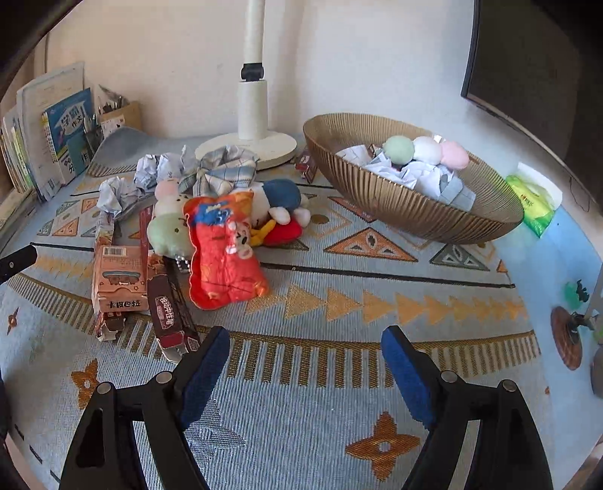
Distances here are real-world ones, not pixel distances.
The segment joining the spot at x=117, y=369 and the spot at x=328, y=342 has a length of 0.146 metres.
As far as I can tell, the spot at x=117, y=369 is 0.108 metres from the camera.
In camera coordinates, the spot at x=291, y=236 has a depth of 0.183 metres.
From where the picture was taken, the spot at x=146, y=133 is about 0.332 metres away.
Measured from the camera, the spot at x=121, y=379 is 0.104 metres away.
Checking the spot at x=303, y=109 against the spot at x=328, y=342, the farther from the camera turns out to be the spot at x=303, y=109.
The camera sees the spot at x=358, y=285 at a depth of 0.171 metres.
